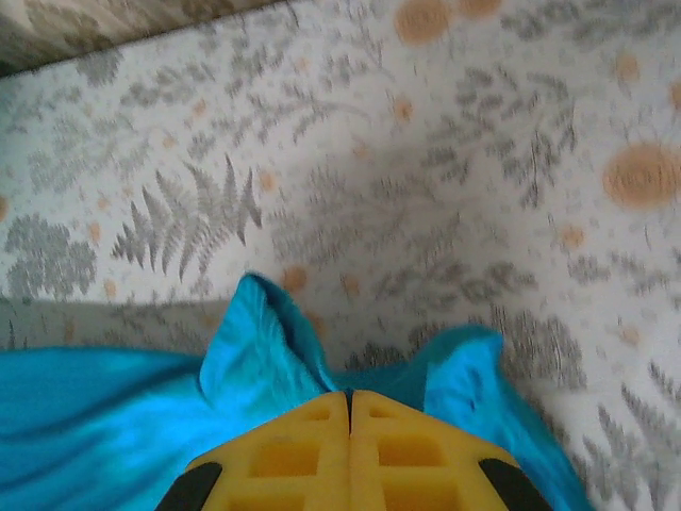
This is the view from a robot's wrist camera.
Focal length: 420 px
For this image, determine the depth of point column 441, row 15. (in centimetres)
29.3 cm

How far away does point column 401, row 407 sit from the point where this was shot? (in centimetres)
8.1 cm

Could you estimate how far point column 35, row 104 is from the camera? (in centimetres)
42.5 cm

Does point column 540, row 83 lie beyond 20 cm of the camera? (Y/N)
Y

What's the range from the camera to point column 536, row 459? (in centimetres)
23.0 cm

